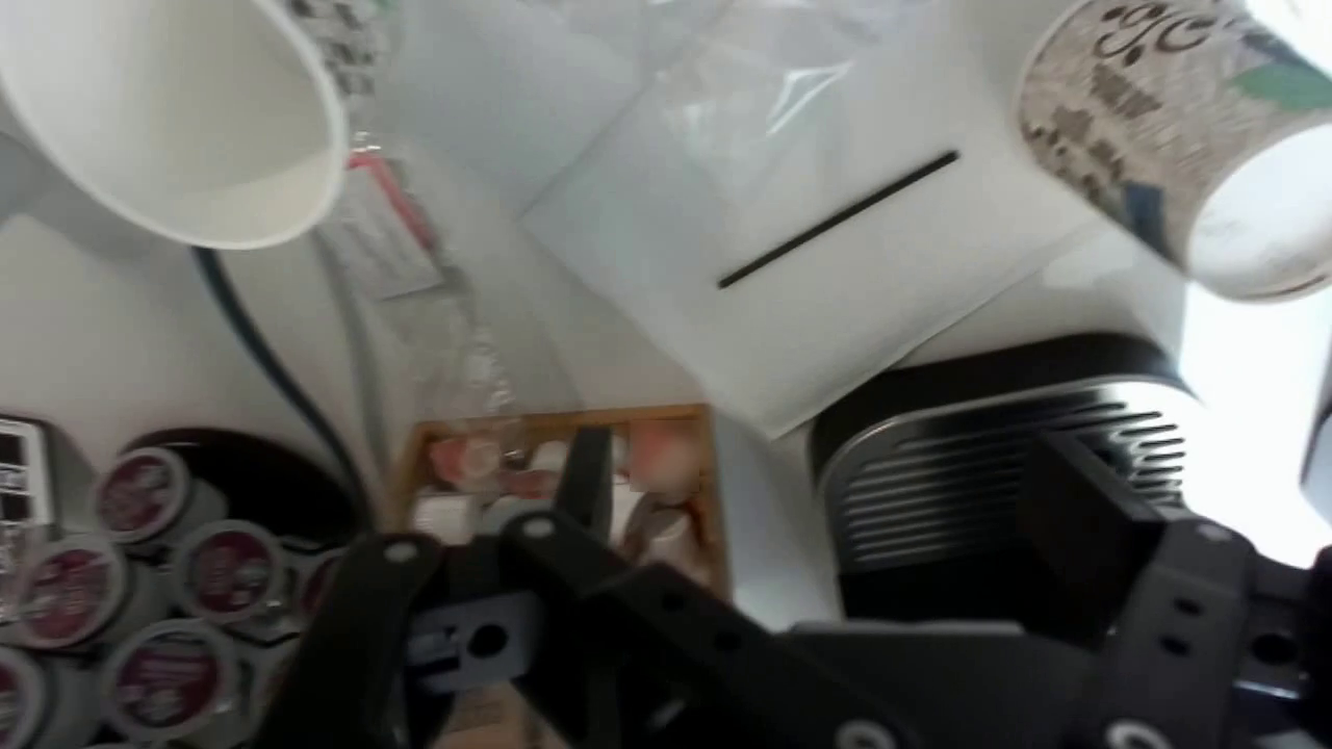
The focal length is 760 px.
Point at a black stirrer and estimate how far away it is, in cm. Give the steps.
Pixel: (837, 218)
Opposite edges: (717, 285), (957, 152)
Apparent span = sqrt((957 - 717)^2 + (285 - 152)^2) = 274 px
True span ≈ 12.1 cm
Distance from the camera = focal length * true span / apparent span = 760 * 12.1 / 274 = 33.6 cm
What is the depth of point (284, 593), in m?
0.42
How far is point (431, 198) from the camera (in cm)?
34.9
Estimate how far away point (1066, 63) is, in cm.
26.2
